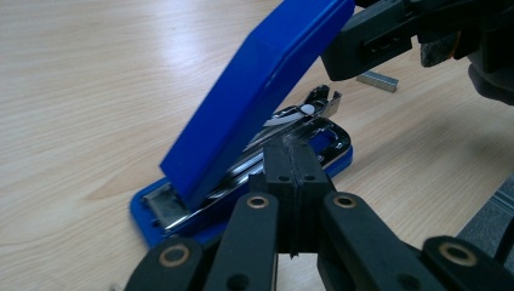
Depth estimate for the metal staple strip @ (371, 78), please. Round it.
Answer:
about 10 in
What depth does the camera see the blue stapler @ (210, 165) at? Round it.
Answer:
about 4 in
